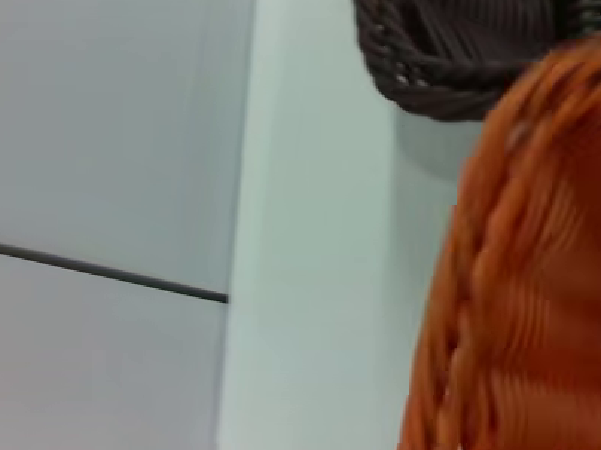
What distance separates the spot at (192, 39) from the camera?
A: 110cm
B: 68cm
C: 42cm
C
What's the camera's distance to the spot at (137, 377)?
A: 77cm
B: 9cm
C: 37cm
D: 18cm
C
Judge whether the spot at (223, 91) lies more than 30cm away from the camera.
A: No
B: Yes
B
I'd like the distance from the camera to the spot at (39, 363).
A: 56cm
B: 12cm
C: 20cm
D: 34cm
D
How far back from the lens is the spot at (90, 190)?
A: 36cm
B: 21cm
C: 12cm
A
